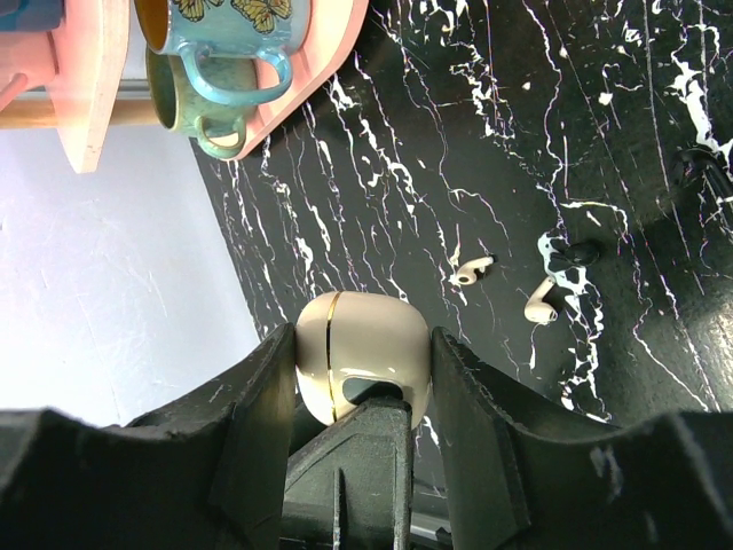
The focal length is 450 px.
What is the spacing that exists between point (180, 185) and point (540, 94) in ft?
2.102

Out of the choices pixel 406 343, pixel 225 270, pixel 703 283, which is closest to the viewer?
pixel 406 343

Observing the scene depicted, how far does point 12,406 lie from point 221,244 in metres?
0.356

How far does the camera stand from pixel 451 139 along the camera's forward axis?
1.056 ft

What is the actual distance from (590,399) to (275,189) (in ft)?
1.353

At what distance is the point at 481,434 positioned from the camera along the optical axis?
8.1 cm

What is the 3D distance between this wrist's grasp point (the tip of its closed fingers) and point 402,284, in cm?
25.9

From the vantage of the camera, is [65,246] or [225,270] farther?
[225,270]

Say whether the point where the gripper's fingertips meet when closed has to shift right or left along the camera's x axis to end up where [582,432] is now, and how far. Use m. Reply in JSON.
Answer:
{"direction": "right", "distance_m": 0.033}

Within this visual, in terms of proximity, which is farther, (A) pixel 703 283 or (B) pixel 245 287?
(B) pixel 245 287

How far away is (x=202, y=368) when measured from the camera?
27.43 inches

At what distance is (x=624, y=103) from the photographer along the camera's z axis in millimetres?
230

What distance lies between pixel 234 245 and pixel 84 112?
35.2 cm

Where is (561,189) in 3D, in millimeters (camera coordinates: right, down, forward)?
(114, -54, 268)

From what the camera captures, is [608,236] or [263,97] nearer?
[608,236]

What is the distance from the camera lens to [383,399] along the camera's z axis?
137mm

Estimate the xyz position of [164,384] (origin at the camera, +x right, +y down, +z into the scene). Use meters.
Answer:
(-0.308, 0.156, 0.665)

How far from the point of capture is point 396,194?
38.2 cm

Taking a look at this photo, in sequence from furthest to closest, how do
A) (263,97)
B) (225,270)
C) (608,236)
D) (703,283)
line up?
(225,270), (263,97), (608,236), (703,283)

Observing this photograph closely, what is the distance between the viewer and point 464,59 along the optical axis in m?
0.297

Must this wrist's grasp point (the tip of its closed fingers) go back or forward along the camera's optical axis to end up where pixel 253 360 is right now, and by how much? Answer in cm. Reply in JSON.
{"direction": "back", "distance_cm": 3.8}

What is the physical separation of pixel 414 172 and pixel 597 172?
14.6 cm

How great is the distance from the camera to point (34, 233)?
2.057ft

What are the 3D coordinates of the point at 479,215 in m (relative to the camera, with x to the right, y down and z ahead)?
(0.077, -0.046, 0.321)

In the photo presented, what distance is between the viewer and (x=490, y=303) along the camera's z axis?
1.090ft

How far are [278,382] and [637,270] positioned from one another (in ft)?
0.723

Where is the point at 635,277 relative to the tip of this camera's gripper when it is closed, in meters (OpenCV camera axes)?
(0.149, -0.020, 0.099)
